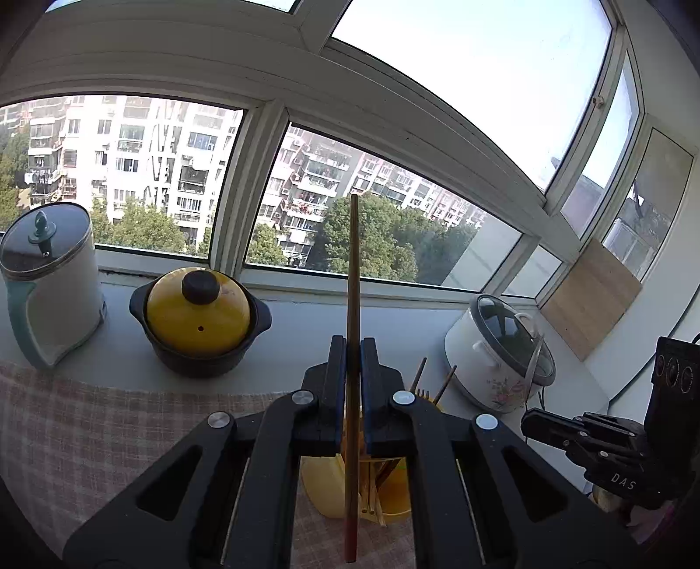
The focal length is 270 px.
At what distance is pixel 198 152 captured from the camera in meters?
0.34

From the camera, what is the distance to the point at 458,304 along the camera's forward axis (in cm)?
85.3

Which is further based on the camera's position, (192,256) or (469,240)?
(469,240)

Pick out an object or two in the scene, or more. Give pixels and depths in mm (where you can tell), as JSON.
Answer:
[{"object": "yellow-lidded pot", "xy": [199, 321], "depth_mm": 278}, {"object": "white kettle", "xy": [52, 280]}, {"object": "yellow container", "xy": [323, 489]}, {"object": "wooden board", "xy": [591, 298]}, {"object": "long brown chopstick", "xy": [353, 272]}]

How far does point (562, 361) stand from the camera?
0.91 metres

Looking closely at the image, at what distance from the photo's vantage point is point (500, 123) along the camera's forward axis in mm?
500

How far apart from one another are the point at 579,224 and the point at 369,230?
1.21 meters

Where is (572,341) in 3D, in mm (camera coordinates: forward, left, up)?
(1091, -1230, -360)

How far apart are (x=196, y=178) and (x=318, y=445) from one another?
43.4 centimetres

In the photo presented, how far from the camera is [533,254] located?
3.172 feet

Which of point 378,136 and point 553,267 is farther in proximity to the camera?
point 553,267

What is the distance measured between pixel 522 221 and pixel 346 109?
2.041 ft

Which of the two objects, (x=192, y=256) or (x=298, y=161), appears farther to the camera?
(x=192, y=256)

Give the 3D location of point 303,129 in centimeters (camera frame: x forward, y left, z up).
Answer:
(37.5, 7.4, 23.1)

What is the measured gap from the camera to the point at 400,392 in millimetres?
82

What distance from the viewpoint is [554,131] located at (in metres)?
0.57

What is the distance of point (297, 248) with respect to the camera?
535 mm

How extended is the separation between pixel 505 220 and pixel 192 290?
2.608 ft
